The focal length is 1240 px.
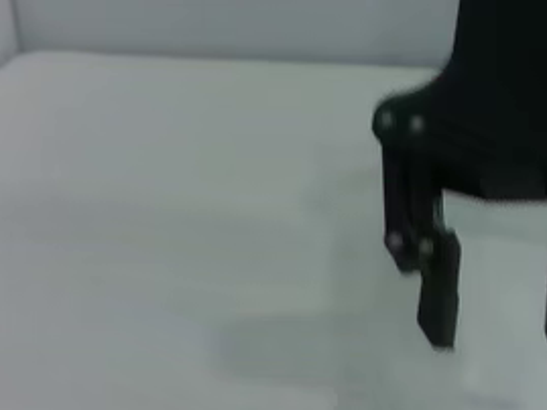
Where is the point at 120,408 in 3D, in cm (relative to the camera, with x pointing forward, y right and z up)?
(52.3, -6.4, -8.6)

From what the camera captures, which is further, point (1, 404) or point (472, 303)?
point (472, 303)

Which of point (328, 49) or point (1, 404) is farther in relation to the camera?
point (328, 49)

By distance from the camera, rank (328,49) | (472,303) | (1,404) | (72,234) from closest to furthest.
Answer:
(1,404) < (472,303) < (72,234) < (328,49)

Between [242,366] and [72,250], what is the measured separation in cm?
15.1

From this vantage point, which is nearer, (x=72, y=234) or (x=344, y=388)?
(x=344, y=388)

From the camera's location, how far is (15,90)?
0.88 meters

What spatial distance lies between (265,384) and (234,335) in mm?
44

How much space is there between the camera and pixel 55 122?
0.82 meters

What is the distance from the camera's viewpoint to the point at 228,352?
56.0 cm

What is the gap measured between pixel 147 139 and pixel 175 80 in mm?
110

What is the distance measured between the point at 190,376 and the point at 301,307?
0.249 feet

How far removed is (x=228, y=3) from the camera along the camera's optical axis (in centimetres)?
91.1

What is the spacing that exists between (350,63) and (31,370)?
1.435ft

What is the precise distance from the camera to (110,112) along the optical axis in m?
0.84

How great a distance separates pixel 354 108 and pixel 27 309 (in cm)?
31.3

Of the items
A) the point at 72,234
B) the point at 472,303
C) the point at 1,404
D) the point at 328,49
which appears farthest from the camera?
the point at 328,49

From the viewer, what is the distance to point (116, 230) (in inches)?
26.66

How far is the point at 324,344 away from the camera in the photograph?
0.56 meters

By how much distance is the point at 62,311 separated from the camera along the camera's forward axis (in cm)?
60.0

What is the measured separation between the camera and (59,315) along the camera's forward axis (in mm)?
596

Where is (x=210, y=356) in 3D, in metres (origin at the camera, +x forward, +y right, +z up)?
(0.559, -0.029, -0.069)

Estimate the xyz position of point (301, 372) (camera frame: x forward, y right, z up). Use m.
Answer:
(0.543, 0.012, -0.074)
